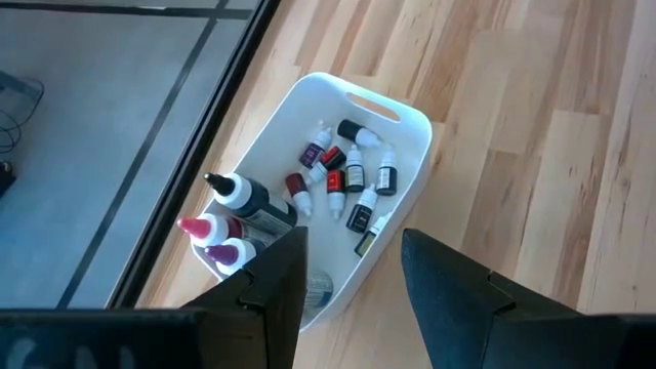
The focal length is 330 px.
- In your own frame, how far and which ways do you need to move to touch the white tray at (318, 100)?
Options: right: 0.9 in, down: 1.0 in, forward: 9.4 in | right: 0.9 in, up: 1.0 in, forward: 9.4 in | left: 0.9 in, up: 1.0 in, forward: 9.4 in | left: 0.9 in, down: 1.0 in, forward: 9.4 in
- left: 0.9 in, up: 1.0 in, forward: 9.4 in
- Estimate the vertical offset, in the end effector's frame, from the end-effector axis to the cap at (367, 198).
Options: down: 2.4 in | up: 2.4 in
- down: 2.4 in
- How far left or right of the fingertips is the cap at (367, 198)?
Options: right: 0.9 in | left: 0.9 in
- right: 0.9 in
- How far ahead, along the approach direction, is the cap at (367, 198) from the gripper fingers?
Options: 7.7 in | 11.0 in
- 7.7 in
